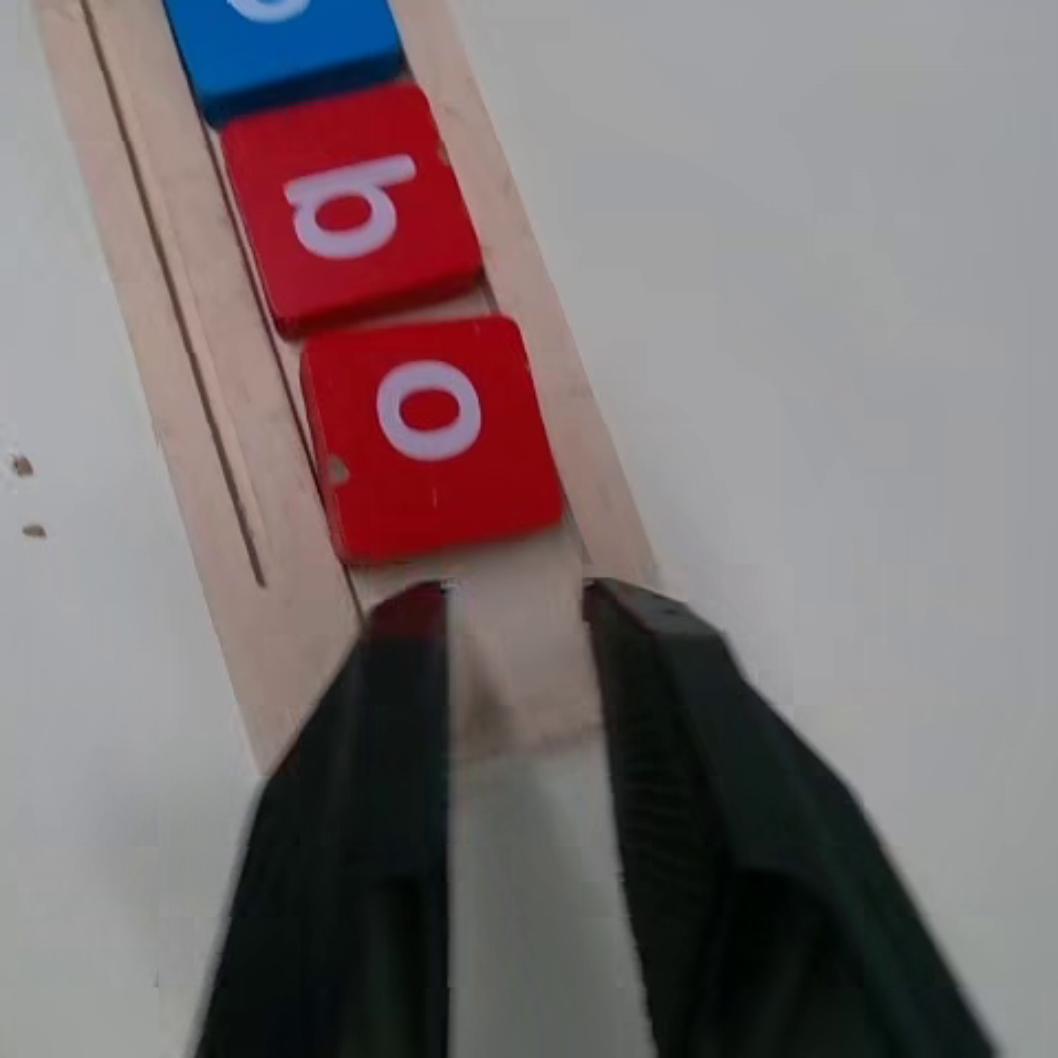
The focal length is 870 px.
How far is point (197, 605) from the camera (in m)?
0.133
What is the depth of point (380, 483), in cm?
12.4
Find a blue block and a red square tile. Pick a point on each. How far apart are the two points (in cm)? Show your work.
Blue block: pixel (252, 54), depth ~ 13.4 cm
Red square tile: pixel (360, 230), depth ~ 13.2 cm
Offset in the image plane ~ 3.3 cm
Depth offset = 13.4 - 13.2 = 0.2 cm
Total distance = sqrt(offset in the image plane**2 + depth offset**2) = sqrt(3.3**2 + 0.2**2) = 3.3 cm
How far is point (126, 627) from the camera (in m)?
0.132
